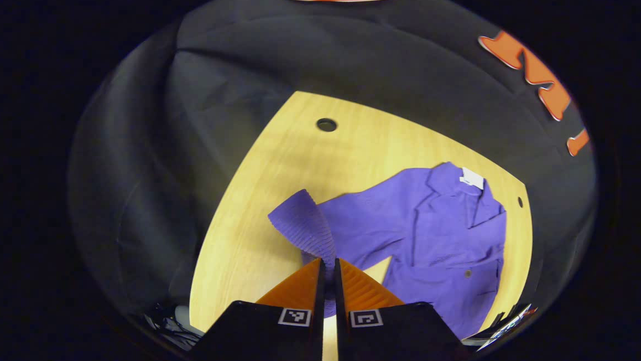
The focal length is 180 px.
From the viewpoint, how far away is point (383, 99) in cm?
45.3

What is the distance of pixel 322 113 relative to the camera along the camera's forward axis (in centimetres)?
47.3

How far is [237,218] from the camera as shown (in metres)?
0.305

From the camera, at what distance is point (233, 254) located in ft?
0.874

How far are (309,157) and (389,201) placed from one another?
0.202 metres

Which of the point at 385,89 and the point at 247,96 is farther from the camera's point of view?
the point at 247,96

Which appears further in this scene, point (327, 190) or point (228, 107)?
point (228, 107)

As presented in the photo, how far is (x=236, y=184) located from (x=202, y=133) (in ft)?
1.527

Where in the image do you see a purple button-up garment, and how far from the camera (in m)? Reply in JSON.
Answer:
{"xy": [447, 242], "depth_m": 0.288}

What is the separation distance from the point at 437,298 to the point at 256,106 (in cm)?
86.3

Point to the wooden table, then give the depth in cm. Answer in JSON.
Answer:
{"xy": [264, 186], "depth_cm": 34.4}

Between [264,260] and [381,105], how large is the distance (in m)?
0.551

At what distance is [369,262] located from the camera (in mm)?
272

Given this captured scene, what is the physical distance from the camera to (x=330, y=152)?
0.398 m

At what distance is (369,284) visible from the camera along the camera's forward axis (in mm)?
91

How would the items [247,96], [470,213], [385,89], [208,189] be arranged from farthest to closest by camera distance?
1. [208,189]
2. [247,96]
3. [385,89]
4. [470,213]

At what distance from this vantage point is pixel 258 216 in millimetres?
310

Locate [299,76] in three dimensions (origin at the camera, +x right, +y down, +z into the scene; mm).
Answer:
(-71, -374, 466)

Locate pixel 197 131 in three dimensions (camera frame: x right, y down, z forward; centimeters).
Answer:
(-50.6, -23.4, 57.4)
